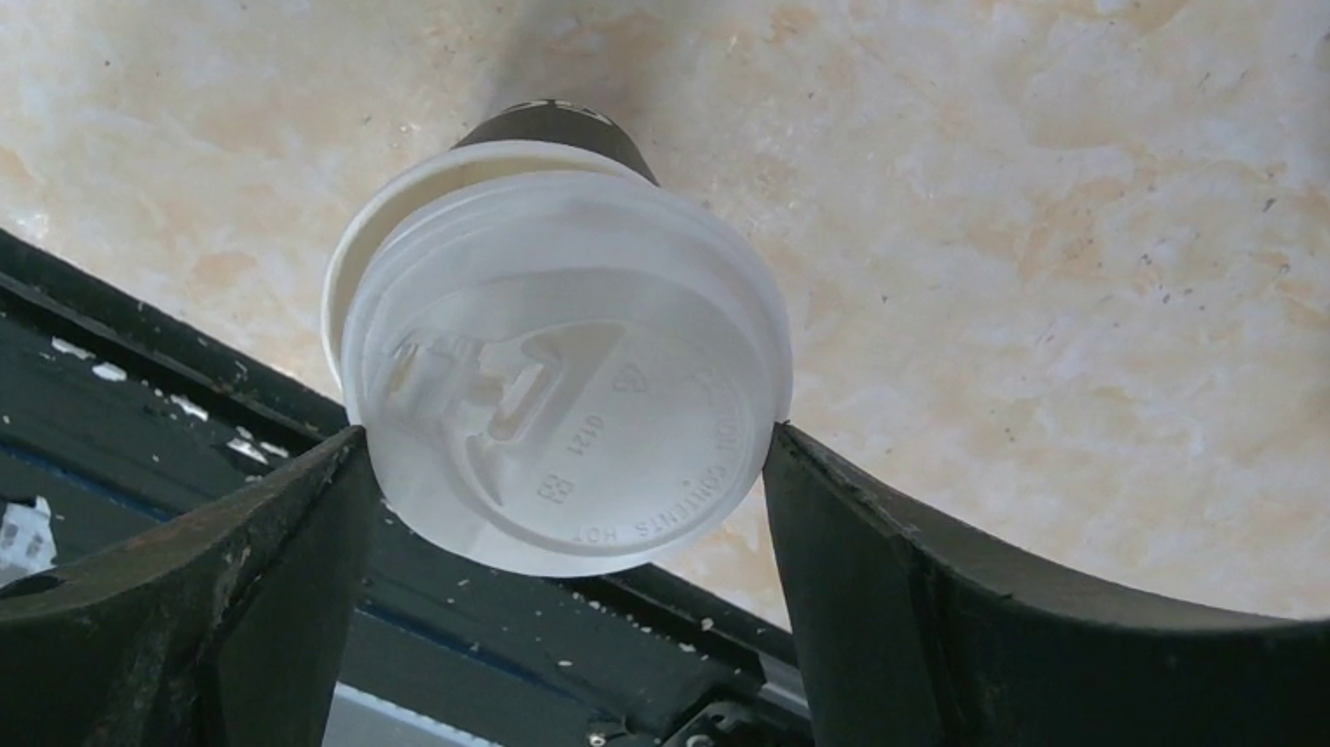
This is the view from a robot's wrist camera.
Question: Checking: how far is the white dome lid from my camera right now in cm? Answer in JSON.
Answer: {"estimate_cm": 13.4}

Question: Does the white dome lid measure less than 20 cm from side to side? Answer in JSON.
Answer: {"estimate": true}

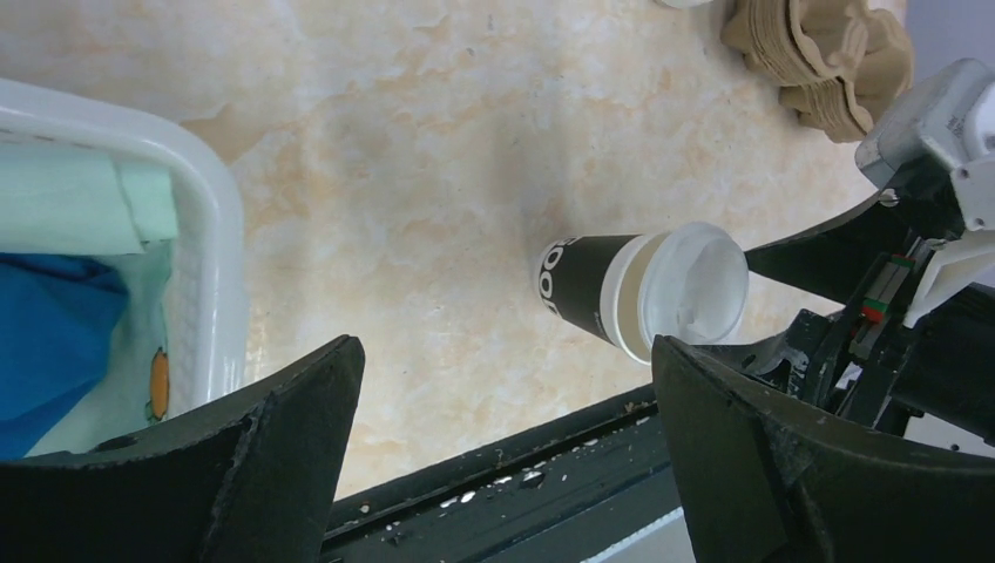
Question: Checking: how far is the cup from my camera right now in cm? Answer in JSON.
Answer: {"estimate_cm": 33.6}

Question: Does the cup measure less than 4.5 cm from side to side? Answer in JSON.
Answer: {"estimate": false}

